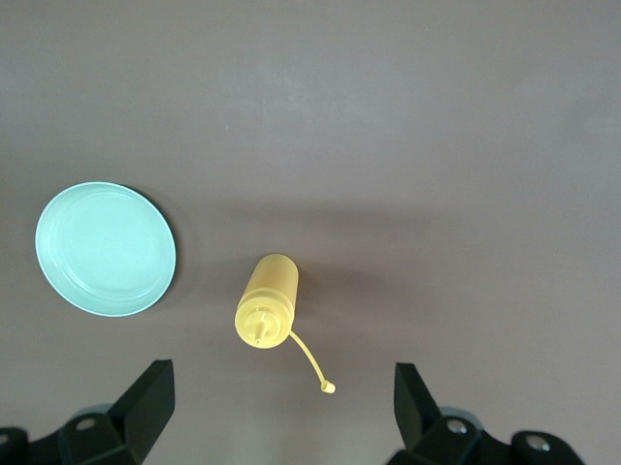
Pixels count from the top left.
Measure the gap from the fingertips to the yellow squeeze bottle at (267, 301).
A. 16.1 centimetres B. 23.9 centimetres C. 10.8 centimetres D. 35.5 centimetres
B
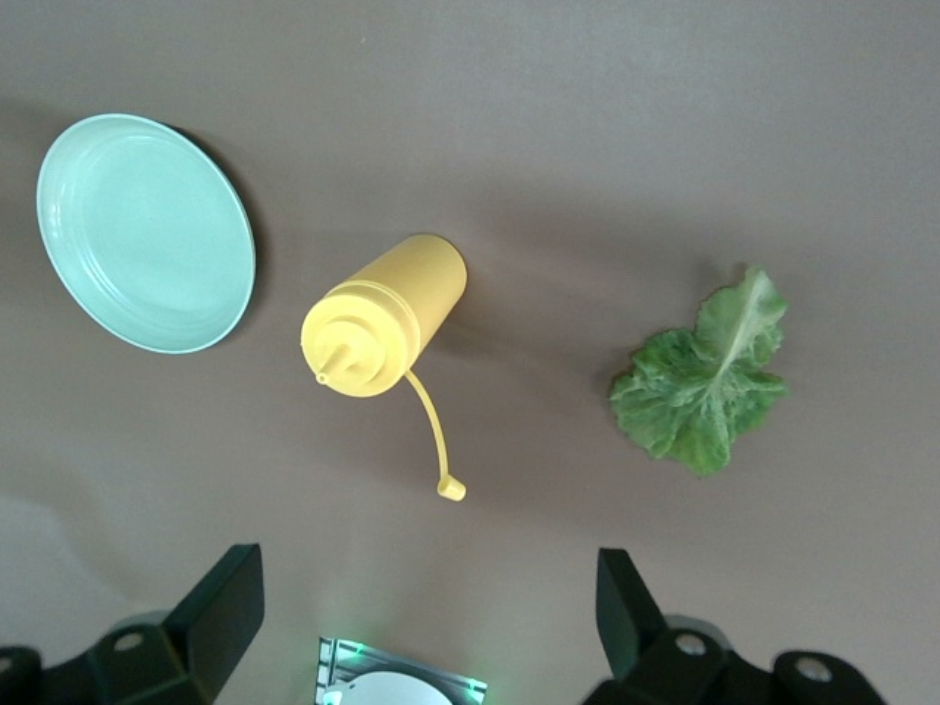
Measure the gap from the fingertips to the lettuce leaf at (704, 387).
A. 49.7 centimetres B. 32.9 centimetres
B
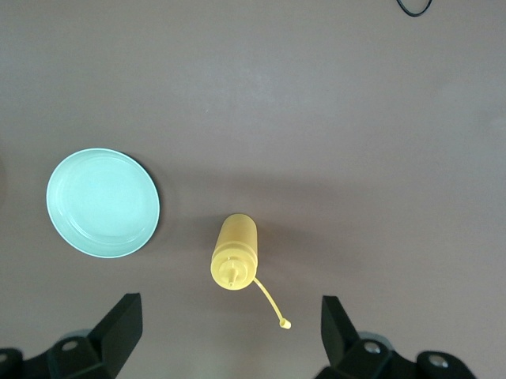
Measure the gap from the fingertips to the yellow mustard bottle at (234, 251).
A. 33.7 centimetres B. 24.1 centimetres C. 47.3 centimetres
B
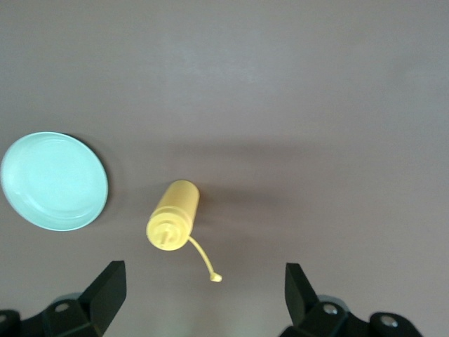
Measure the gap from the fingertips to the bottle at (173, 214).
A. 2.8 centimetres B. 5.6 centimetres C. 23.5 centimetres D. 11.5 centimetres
C
